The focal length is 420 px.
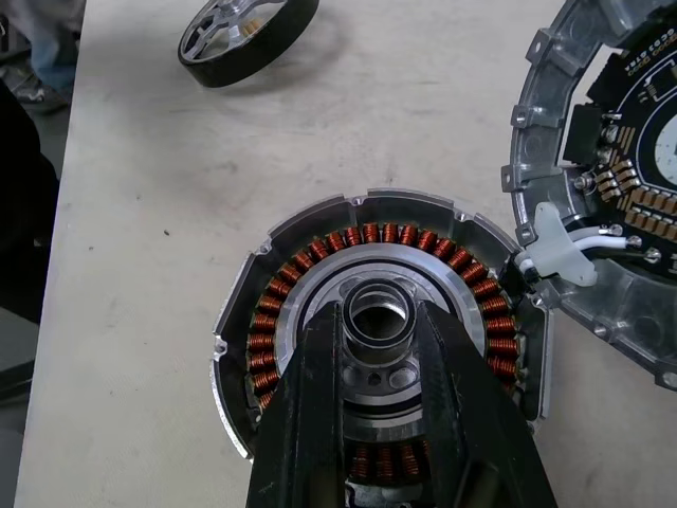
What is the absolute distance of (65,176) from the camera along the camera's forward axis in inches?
8.26

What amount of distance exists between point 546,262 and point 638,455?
6.0cm

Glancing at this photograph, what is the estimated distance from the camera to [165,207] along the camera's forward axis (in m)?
0.186

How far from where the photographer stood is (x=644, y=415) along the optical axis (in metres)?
0.112

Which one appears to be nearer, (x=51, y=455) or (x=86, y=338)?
(x=51, y=455)

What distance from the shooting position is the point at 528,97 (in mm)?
97

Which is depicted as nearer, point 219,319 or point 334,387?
point 334,387

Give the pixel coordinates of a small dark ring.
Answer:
(381, 309)

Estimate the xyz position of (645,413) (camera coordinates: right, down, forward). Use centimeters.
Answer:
(8.4, 4.3, 11.2)

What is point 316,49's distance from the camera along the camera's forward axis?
0.778 ft

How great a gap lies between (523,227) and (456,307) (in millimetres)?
26

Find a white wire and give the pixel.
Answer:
[606,242]

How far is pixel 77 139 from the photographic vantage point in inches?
8.93

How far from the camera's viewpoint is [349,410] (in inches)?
3.65

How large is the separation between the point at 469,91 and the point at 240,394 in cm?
16.8

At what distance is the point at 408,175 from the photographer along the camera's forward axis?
172 mm

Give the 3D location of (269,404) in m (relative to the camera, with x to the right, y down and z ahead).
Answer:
(-0.011, 0.025, 0.069)

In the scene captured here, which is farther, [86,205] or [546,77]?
[86,205]

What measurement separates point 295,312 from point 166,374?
65 millimetres
